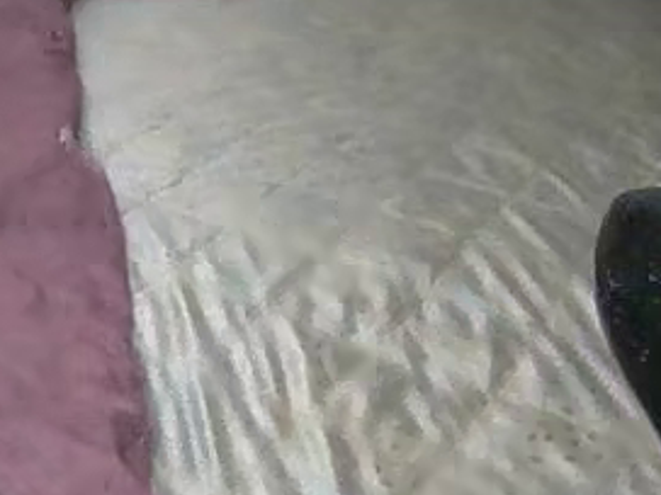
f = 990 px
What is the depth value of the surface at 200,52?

about 4.2 ft

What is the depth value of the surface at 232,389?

about 2.3 ft

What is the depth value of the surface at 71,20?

about 4.4 ft

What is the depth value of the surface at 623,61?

about 4.3 ft

